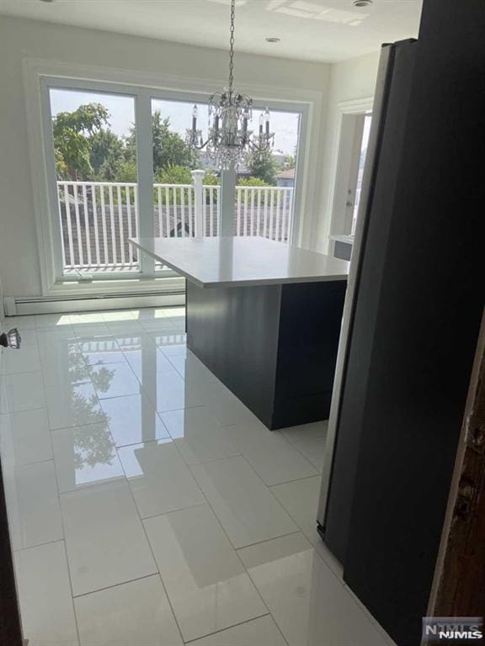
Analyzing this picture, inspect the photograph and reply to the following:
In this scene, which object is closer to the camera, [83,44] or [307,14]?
[307,14]

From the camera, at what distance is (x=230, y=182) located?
4.97 m

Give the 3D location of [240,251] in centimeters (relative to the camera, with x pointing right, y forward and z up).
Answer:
(-1, 322, 51)

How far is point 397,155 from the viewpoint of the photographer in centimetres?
128

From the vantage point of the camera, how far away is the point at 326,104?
502cm

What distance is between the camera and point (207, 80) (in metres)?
4.47

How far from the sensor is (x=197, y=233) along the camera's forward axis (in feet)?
16.9

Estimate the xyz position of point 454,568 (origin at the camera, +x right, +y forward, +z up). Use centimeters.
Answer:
(25, 53, -29)

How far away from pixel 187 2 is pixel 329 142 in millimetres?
2328

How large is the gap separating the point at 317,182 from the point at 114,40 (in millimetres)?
2498

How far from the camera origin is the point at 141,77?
4.24 m

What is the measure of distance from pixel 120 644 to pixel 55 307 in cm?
371

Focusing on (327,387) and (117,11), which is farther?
(117,11)

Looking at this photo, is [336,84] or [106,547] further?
[336,84]

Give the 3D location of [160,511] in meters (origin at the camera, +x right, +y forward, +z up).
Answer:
(-0.34, 1.91, -0.79)

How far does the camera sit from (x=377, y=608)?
1434 mm

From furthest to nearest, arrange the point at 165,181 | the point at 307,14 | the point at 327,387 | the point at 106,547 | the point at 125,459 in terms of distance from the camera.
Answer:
the point at 165,181 > the point at 307,14 > the point at 327,387 > the point at 125,459 > the point at 106,547

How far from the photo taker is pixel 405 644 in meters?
1.33

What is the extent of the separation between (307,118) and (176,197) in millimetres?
1705

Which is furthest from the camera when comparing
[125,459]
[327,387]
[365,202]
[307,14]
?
[307,14]

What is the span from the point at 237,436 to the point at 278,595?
39.7 inches

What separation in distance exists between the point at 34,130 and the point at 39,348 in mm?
1967

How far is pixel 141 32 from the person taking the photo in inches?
156
